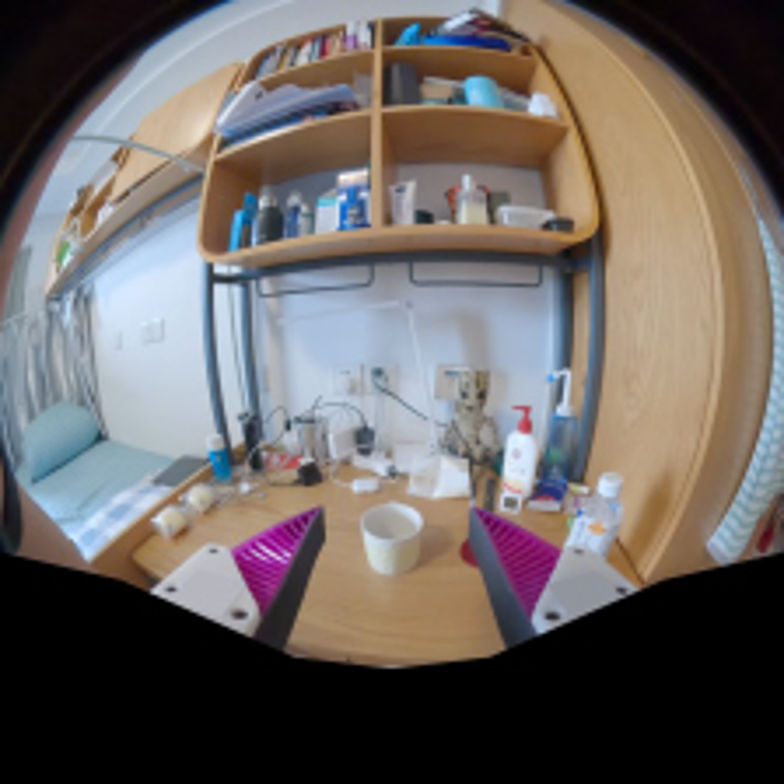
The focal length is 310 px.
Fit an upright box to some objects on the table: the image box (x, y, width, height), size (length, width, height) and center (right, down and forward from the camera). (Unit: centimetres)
- white cup: [360, 504, 64, 70], [8.7, 8.4, 8.3], [-0.2, 22.6, 42.2] cm

